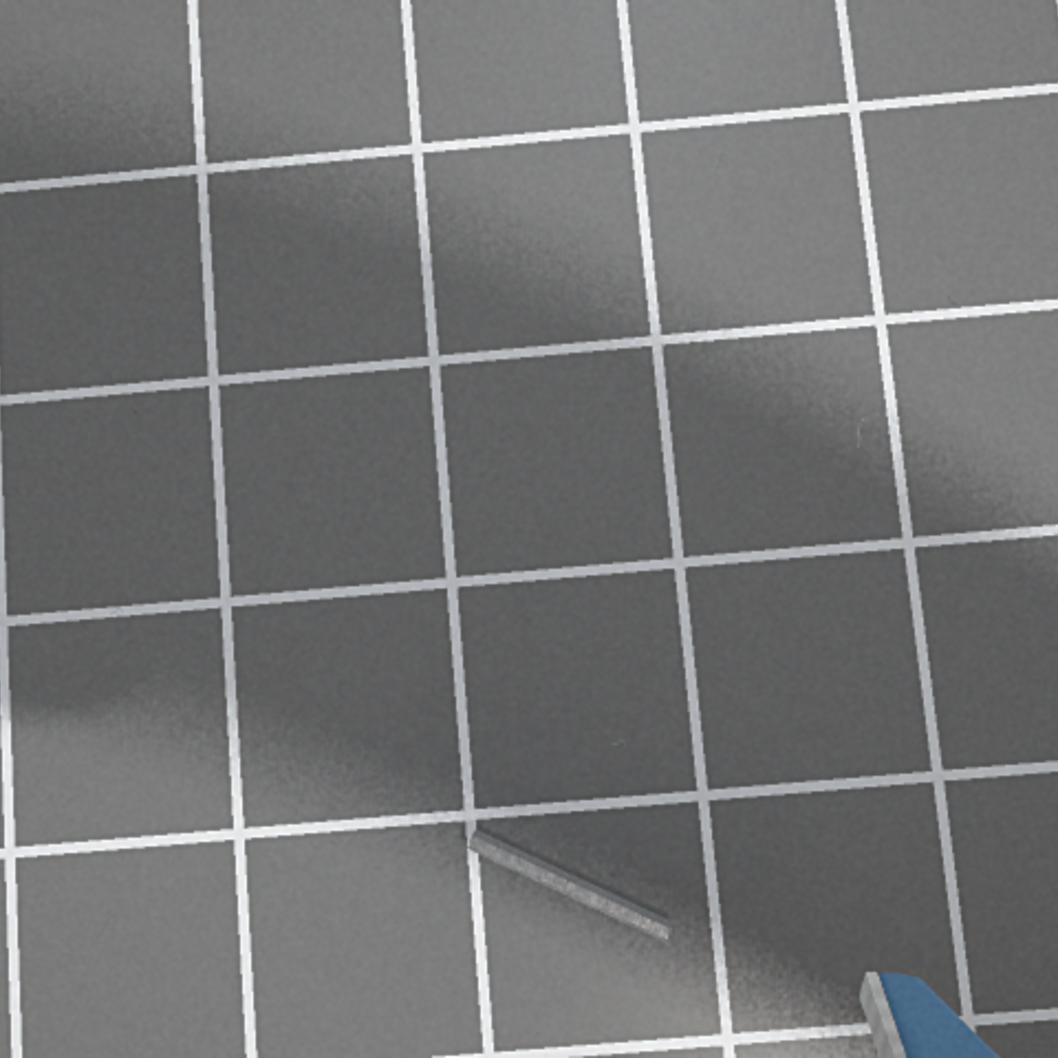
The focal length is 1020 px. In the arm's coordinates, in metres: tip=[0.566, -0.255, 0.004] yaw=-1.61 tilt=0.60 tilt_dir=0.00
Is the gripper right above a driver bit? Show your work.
Driver bit: at (569, 884)
Spot straight below the gripper: (474, 826)
Offset right in the picture: about 0.019 m
Offset up in the picture: about -0.010 m
Picture right, in the arm's axes = (cos(yaw), sin(yaw)) = (cos(-1.61), sin(-1.61)) = (-0.039, -0.999)
Picture up, in the arm's axes = (-sin(yaw), cos(yaw)) = (0.999, -0.039)
Move = offset right * picture right + offset up * picture up = 0.019 * (-0.039, -0.999) + (-0.010) * (0.999, -0.039) = (-0.011, -0.019) m
Target = tip + move = (0.566, -0.255) + (-0.011, -0.019) = (0.555, -0.274) m
Length of the move = sqrt((-0.011)^2 + (-0.019)^2) = 0.022 m
Lined up (within 0.02 m)? 0.022 >= 0.02, so no
